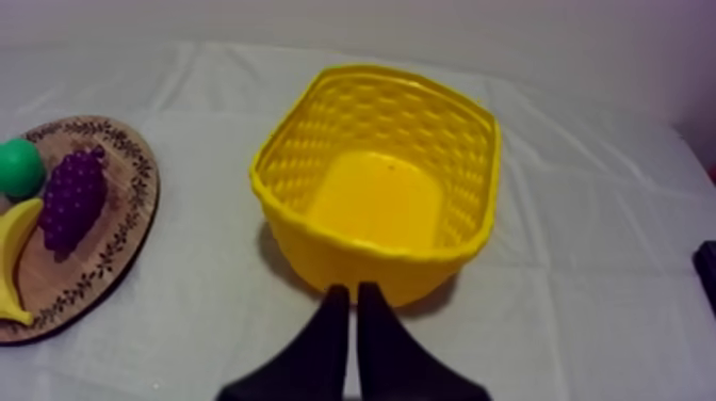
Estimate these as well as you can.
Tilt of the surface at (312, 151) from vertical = 15 deg
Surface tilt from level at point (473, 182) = 74 deg
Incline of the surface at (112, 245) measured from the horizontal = 7 deg
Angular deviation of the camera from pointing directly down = 42 deg
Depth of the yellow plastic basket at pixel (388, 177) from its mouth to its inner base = 102 mm
